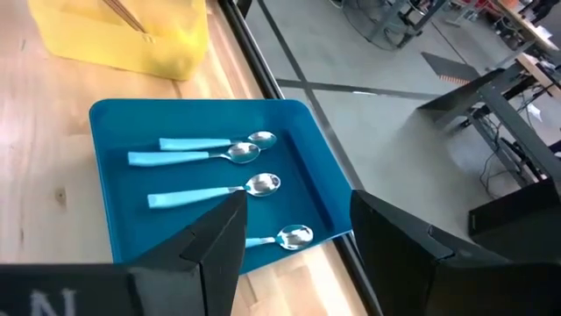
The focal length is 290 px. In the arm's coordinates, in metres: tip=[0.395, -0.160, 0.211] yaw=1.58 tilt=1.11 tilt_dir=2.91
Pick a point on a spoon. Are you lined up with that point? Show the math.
Spoon: pixel (261, 185)
Spot straight below the gripper: (191, 311)
Error right in the picture: about 0.054 m
Error up in the picture: about 0.142 m
Picture right, in the arm's axes = (cos(yaw), sin(yaw)) = (cos(1.58), sin(1.58)) = (-0.009, 1.000)
Picture up, in the arm's axes = (-sin(yaw), cos(yaw)) = (-1.000, -0.009)
Move = error right * picture right + error up * picture up = 0.054 * (-0.009, 1.000) + 0.142 * (-1.000, -0.009) = (-0.142, 0.053) m
Target = tip + move = (0.395, -0.160) + (-0.142, 0.053) = (0.253, -0.107) m
Distance to move = sqrt((-0.142)^2 + 0.053^2) = 0.152 m
Lined up (within 0.02 m)? 0.152 >= 0.02, so no
